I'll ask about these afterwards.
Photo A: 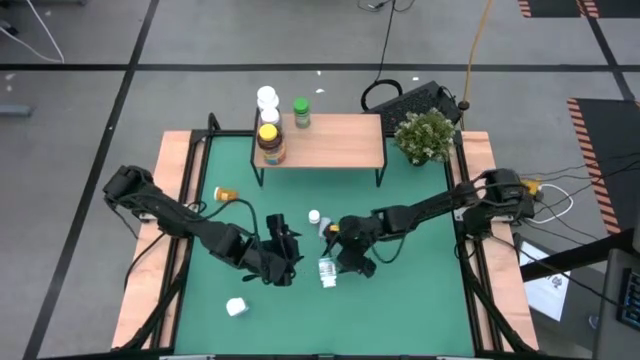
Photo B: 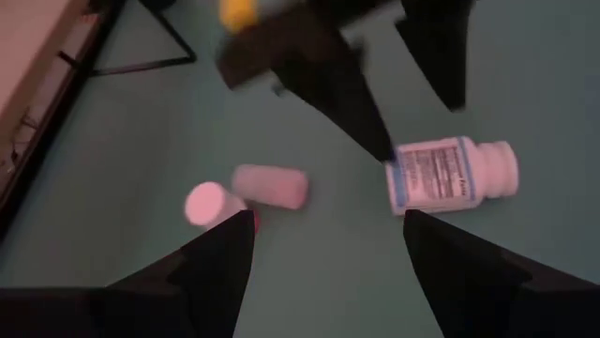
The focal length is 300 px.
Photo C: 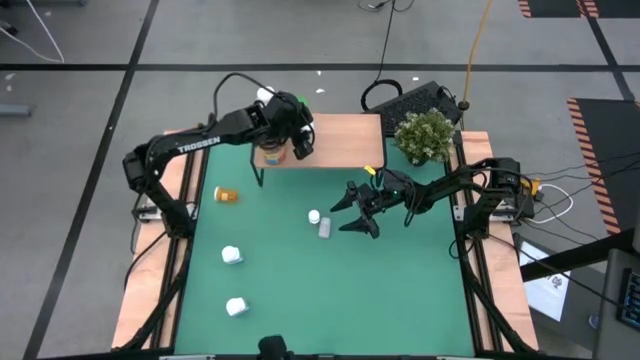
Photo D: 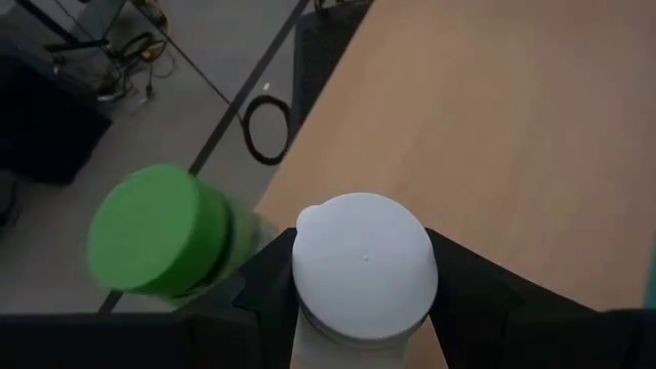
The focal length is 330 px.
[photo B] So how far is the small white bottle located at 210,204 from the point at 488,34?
Looks like 29.8 centimetres.
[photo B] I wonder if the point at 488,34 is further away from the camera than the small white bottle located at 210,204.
Yes.
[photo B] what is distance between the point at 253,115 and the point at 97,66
They're about 31.2 centimetres apart.
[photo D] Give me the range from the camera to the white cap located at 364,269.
The depth is 8.4 centimetres.
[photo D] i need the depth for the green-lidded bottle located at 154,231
10.2 centimetres.
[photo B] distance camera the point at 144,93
Maybe 40.3 centimetres.
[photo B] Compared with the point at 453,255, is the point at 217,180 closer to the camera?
No.
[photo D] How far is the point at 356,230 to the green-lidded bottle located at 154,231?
About 6.2 centimetres apart.
